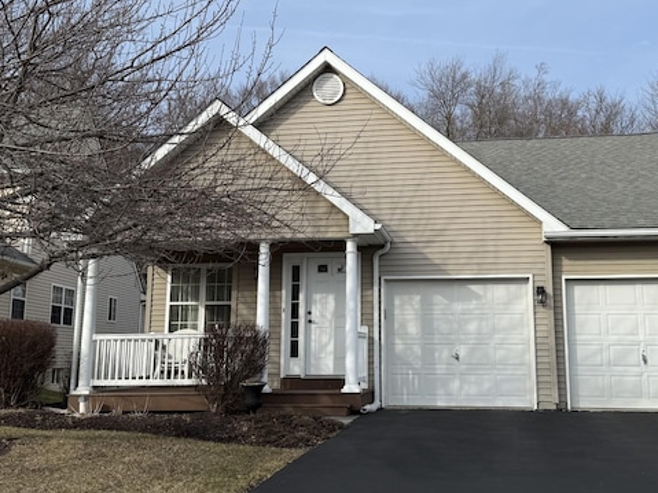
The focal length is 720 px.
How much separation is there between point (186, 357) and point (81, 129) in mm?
5543

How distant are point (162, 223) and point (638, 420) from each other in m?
7.04

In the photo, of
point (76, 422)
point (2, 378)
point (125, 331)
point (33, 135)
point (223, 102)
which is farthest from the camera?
point (125, 331)

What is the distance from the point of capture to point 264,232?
10.6 m

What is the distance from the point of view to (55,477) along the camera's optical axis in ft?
21.1

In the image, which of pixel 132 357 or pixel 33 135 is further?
pixel 132 357

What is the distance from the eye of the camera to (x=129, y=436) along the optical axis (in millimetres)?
8751

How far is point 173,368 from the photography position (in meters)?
10.7

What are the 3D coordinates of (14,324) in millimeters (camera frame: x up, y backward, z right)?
(-1321, -12678, -5341)

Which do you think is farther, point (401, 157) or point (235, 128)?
point (401, 157)

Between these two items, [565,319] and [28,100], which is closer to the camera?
[28,100]

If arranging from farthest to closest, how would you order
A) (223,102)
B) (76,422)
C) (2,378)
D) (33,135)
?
(2,378) > (76,422) > (223,102) > (33,135)

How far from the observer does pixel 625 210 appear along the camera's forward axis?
454 inches

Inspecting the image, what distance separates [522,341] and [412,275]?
2041 millimetres

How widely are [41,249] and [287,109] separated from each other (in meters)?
6.83

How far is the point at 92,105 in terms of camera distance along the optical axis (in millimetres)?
6178

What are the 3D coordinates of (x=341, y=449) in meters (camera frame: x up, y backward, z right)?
(-2.12, -7.67, 0.13)

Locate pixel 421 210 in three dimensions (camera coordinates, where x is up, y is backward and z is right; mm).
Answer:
(599, -12003, 1543)

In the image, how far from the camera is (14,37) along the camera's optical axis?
5563mm

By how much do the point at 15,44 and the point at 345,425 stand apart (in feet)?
20.2

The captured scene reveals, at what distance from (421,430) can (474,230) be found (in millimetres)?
4000

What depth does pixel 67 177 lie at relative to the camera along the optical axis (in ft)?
18.6

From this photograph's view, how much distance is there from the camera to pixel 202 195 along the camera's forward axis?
6.68 meters
